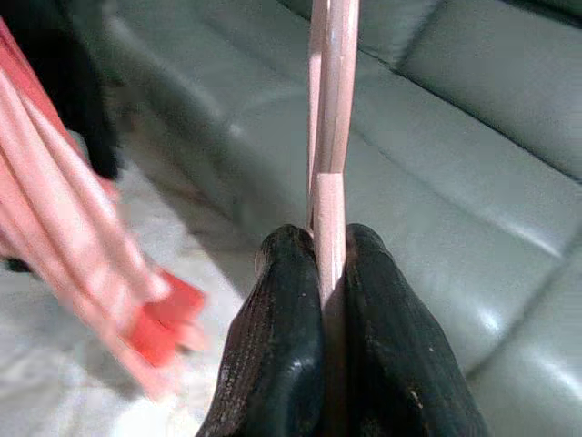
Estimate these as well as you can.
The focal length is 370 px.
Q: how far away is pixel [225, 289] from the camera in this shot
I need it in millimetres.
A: 889 mm.
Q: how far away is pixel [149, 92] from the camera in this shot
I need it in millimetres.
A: 840 mm.
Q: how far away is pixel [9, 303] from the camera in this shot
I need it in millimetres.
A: 830 mm.
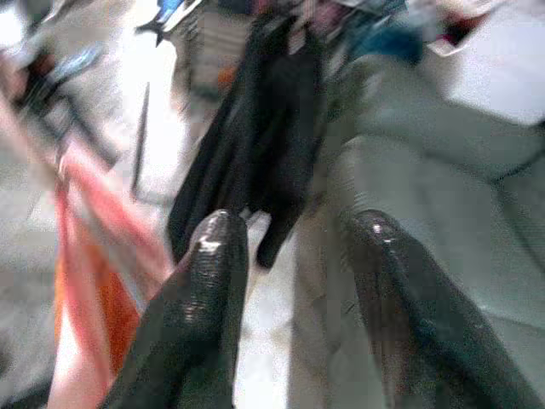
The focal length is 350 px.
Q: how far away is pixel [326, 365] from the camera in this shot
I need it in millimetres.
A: 780 mm.
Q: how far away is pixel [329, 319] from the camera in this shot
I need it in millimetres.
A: 799 mm.
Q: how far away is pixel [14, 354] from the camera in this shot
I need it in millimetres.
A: 818 mm.
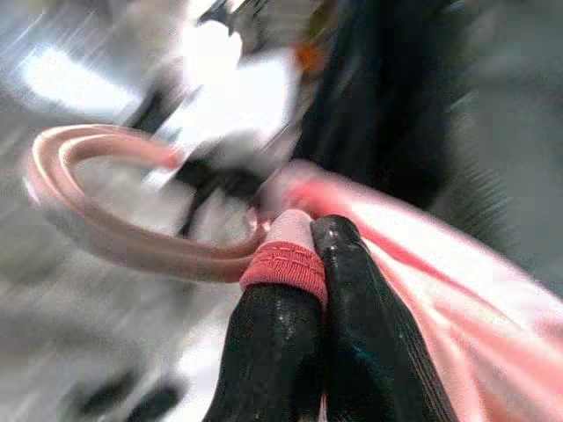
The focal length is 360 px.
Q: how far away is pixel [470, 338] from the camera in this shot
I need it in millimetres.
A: 91 mm.
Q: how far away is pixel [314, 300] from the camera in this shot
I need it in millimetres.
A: 62 mm.
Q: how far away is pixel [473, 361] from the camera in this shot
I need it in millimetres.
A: 86 mm.
